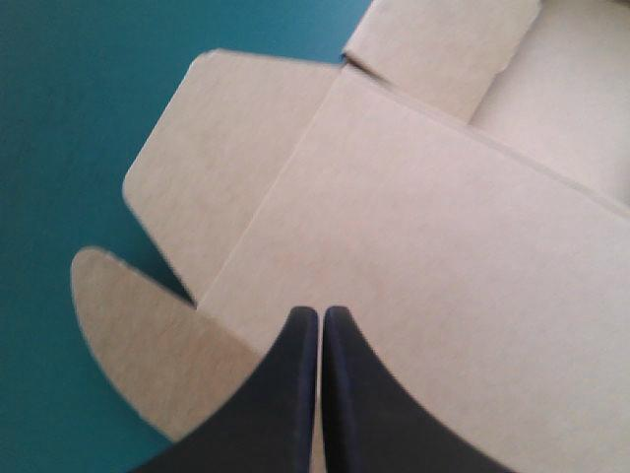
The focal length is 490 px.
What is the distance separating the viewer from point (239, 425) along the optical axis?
0.070 metres

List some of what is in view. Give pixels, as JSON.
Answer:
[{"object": "tray wall", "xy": [443, 50]}, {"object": "lid", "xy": [443, 247]}]

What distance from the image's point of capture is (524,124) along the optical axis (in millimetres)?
373

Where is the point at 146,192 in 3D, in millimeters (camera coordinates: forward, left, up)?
(335, 115, 14)

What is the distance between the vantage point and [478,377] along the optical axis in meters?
0.267

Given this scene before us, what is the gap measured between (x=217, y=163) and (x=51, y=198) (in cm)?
19.4

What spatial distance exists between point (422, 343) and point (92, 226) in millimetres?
293

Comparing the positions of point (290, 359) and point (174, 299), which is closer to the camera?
point (290, 359)

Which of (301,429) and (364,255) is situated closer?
(301,429)

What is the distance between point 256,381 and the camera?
0.084 metres

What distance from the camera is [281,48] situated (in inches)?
16.56

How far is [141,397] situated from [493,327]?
23.8 centimetres

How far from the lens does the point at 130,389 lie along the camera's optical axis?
0.342 m

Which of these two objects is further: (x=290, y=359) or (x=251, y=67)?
(x=251, y=67)

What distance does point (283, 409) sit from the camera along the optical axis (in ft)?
0.247

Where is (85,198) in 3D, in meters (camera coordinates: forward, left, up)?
(0.422, 0.196, 0.013)

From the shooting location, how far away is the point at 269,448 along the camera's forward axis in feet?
0.209

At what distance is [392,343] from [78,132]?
0.333 m
